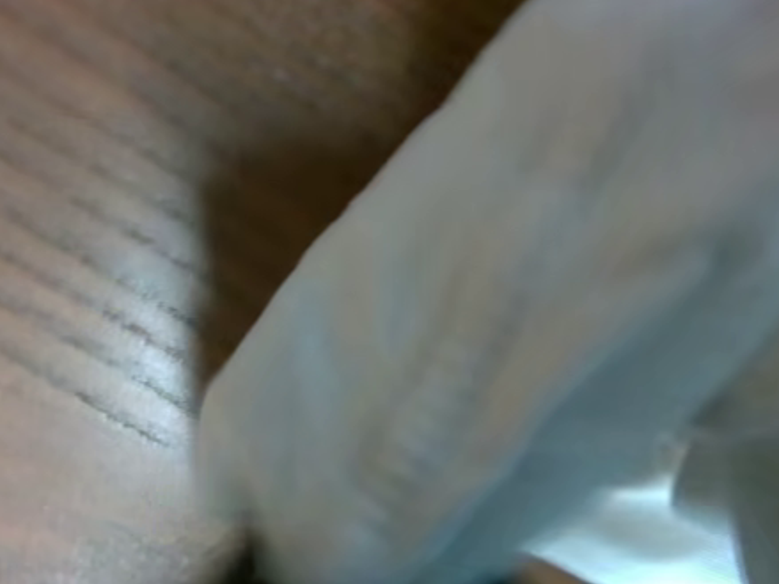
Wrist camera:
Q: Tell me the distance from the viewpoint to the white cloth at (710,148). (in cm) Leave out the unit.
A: 7
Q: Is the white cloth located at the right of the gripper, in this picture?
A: yes
